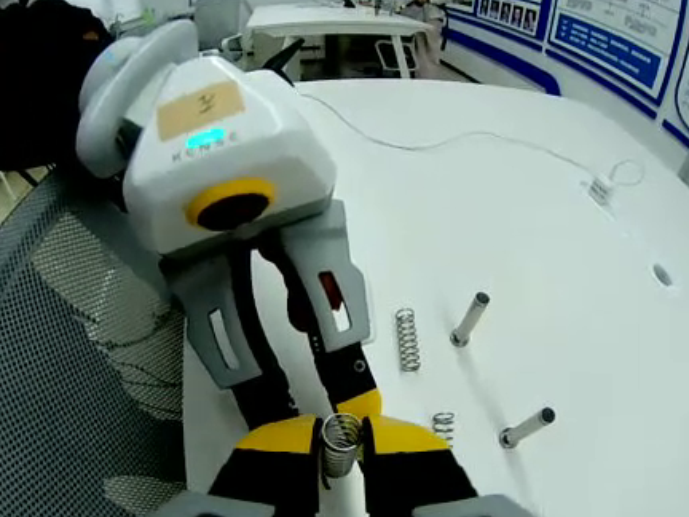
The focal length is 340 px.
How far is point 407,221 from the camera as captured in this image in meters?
0.366

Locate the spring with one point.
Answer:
(338, 445)

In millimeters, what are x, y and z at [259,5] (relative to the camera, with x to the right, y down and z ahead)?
(-1110, -3300, 3387)

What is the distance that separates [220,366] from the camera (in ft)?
0.428

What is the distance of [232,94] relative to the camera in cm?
8.2

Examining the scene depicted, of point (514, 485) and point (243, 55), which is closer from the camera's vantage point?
point (514, 485)

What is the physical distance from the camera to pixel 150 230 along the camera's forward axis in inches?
3.60

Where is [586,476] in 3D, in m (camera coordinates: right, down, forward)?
(0.192, 0.172, 0.172)

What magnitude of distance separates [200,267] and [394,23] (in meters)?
2.216

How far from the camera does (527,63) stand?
2.332 metres

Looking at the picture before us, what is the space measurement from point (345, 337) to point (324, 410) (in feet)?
0.374

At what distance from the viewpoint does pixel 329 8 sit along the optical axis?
240.6 centimetres

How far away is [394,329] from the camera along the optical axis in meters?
0.273

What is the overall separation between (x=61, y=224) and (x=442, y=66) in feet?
15.072

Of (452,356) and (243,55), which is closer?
(452,356)

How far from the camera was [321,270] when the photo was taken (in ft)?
0.465

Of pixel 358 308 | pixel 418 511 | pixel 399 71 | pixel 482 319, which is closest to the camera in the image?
pixel 418 511

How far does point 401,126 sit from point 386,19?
1886 mm
